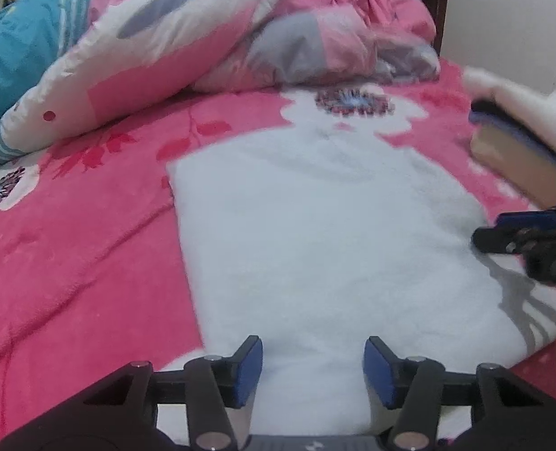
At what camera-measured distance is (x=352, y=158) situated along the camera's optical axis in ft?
0.966

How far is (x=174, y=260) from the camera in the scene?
0.244 m

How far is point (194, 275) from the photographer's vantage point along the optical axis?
0.195m

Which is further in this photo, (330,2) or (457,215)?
(330,2)

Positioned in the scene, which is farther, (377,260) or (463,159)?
(463,159)

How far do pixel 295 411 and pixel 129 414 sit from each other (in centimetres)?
8.3

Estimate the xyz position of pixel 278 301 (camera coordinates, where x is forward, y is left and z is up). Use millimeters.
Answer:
(169, 0, -39)

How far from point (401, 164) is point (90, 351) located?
0.943 ft

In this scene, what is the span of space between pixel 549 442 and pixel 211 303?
0.159 m

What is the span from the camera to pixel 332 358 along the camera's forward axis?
142 millimetres

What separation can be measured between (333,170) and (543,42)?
1757mm

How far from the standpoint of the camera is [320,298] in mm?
169

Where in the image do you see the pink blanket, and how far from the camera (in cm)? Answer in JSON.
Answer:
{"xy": [68, 245], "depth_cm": 26.6}

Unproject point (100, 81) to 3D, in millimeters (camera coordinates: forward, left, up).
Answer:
(406, 259, 214)

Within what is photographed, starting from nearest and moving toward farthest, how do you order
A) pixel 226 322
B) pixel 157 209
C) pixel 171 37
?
pixel 226 322
pixel 157 209
pixel 171 37

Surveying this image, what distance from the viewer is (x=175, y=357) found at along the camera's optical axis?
0.177m

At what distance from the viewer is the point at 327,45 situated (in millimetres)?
516

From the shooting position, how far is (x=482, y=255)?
7.47 inches
